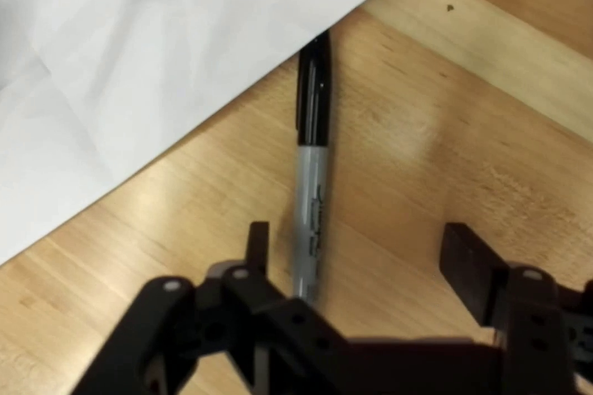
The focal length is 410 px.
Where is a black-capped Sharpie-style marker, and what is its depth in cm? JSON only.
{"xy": [311, 189], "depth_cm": 17.0}
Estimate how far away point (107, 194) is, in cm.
19.1
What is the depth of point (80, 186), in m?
0.192
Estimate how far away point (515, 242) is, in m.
0.168
